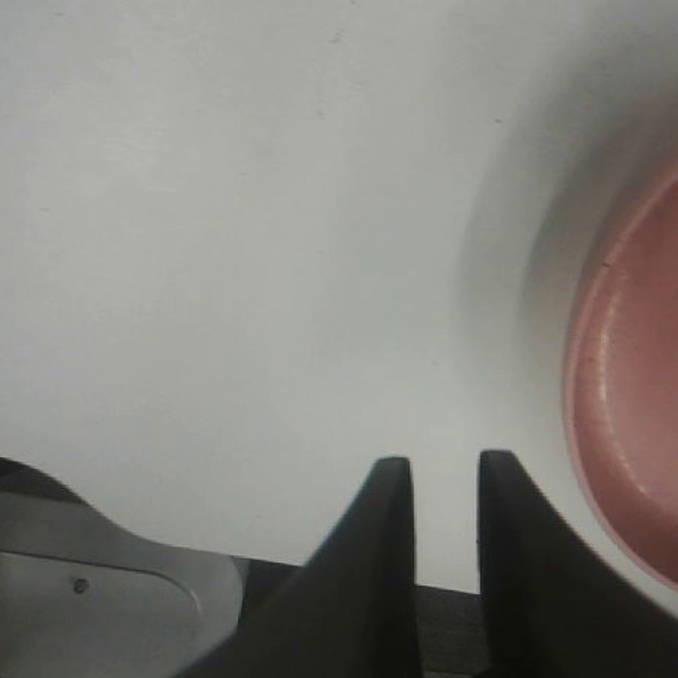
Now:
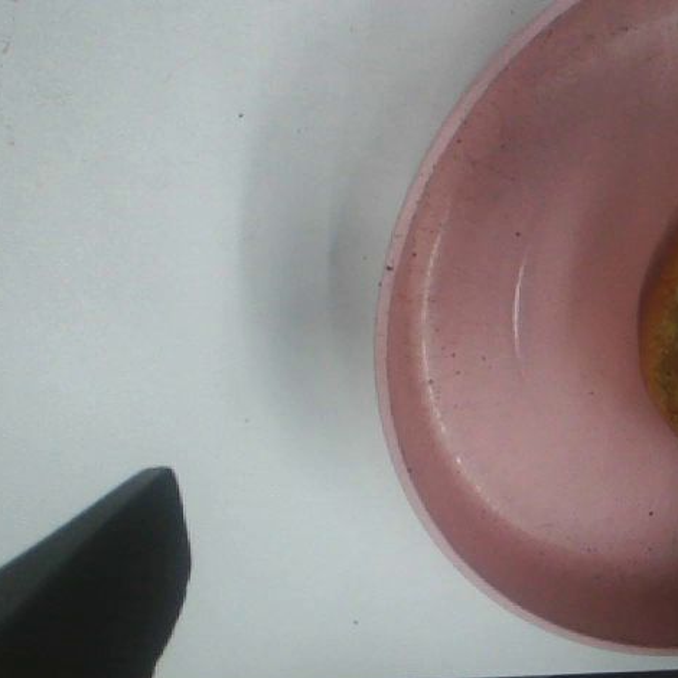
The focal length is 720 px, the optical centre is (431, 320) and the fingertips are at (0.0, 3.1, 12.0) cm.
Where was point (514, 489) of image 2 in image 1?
[642, 456]
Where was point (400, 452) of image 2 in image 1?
[572, 410]
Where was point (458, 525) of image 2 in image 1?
[596, 473]
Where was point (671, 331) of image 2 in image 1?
out of view
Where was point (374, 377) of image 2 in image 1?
[563, 347]
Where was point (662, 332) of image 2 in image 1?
out of view
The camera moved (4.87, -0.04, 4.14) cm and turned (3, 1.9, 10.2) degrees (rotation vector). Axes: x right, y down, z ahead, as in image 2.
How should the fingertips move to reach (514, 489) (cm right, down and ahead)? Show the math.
In image 1: (642, 456)
Lens distortion: small
Corrected for the turn = (642, 456) rotated by (-3, -1.9, -10.2) degrees = (642, 456)
Shift in x = 642 − 514 = 128 px
Pixels from centre = 642 − 431 = 211 px
Depth = (focal length × move right − pixels from centre × move ahead) / shift = (720 × 4.87 − 211 × 4.14) / 128 = (3506.4 − 873.54) / 128 = 2632.86 / 128 = 20.6 cm
Right of the camera = (x − centre x) × depth / focal length = (514 − 431) × 20.6 / 720 = 2.4 cm
Down from the camera = (y − centre y) × depth / focal length = (489 − 320) × 20.6 / 720 = 4.8 cm
Offset = (right, down, depth) − fingertips = (2.4, 4.8, 20.6) − (0.0, 3.1, 12.0) = (2.4, 1.7, 8.6) cm
Would closing now pinch that exact spot? no
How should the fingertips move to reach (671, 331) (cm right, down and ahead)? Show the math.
In image 1: out of view, so can't triangulate
Estimated depth ≈ 19.6 cm
Right of the camera = (x − centre x) × depth / focal length = (671 − 431) × 19.6 / 720 = 6.5 cm
Down from the camera = (y − centre y) × depth / focal length = (331 − 320) × 19.6 / 720 = 0.3 cm
Offset = (right, down, depth) − fingertips = (6.5, 0.3, 19.6) − (0.0, 3.1, 12.0) = (6.5, -2.8, 7.6) cm
Would closing now pinch that exact spot? no
